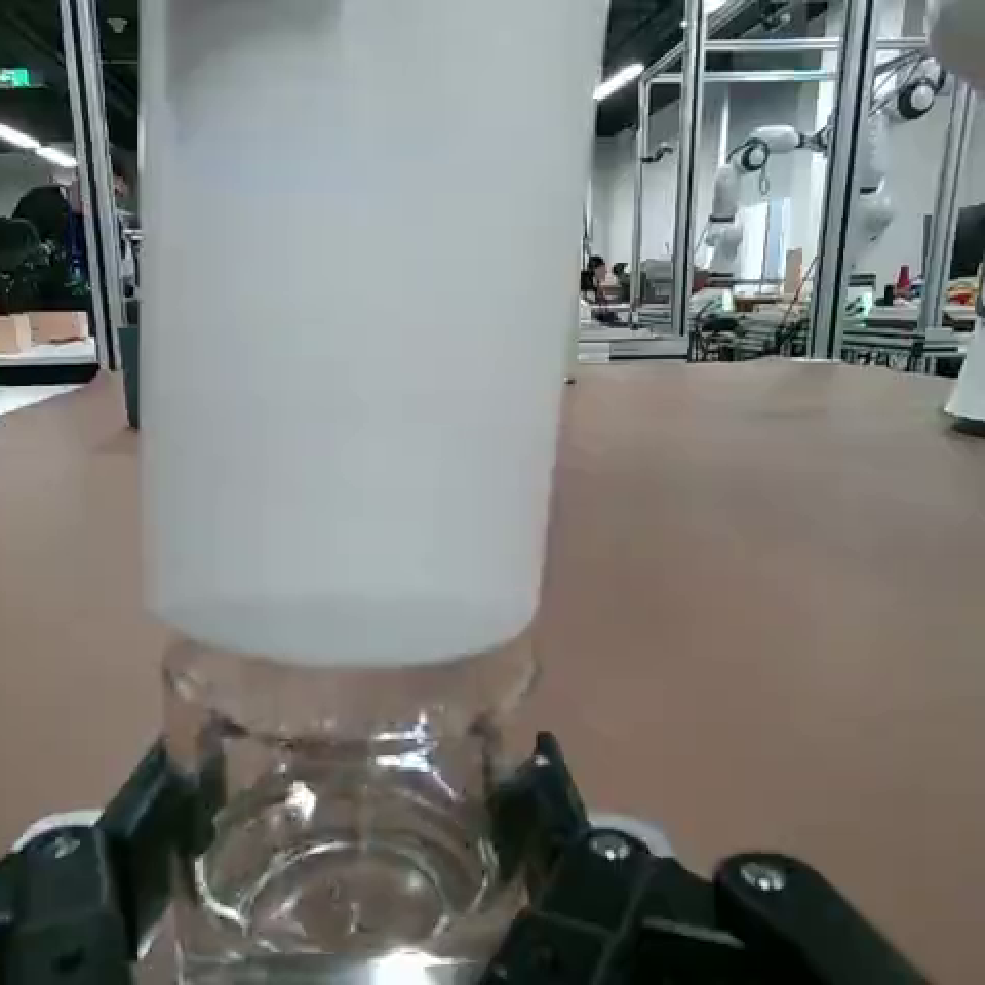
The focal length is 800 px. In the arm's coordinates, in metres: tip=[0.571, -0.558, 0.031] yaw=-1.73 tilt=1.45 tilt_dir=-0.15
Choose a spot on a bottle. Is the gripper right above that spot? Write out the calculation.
Bottle: at (362, 159)
Where the gripper would land: (370, 923)
Gap right in the image ≈ 0.007 m
Gap up in the image ≈ -0.033 m (as if seen from straight overhead; perspective puts the point's pixel above the landing spot)
Image right, in the arm's axes = (cos(yaw), sin(yaw)) = (cos(-1.73), sin(-1.73)) = (-0.159, -0.987)
Image up, in the arm's axes = (-sin(yaw), cos(yaw)) = (0.987, -0.159)
Move = gap right × image right + gap up × image up = 0.007 × (-0.159, -0.987) + (-0.033) × (0.987, -0.159) = (-0.034, -0.002) m
Target = tip + move = (0.571, -0.558) + (-0.034, -0.002) = (0.537, -0.560) m
Distance to move = √((-0.034)² + (-0.002)²) = 0.034 m
Lined up (within 0.02 m)? 0.034 ≥ 0.02, so no
